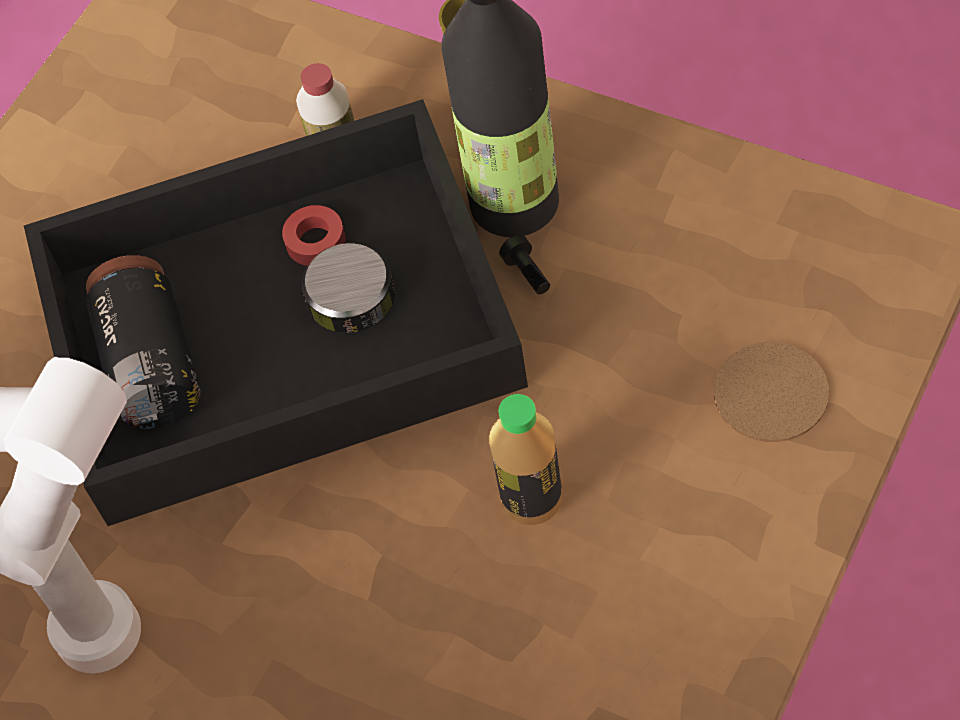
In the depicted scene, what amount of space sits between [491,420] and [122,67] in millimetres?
596

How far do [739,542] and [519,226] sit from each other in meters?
0.384

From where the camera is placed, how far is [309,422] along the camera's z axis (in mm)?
1625

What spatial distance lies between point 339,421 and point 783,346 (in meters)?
0.409

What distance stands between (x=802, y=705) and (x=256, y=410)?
102.0 centimetres

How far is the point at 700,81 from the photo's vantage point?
2962mm

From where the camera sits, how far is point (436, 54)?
191.3 cm

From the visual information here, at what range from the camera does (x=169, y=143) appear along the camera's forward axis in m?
1.887

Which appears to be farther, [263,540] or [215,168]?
[215,168]

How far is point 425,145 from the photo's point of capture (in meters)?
1.764

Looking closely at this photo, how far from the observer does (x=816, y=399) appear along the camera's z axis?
165.0 centimetres

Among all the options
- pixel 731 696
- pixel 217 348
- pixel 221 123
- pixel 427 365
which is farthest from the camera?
pixel 221 123

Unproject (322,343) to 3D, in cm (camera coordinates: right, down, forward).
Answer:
(-14.8, -1.6, 173.6)

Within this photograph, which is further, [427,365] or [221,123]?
[221,123]

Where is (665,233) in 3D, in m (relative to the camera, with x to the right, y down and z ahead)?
(0.177, -0.121, 1.766)

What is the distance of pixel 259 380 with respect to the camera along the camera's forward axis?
172.2cm

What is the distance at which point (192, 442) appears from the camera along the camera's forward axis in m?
1.610
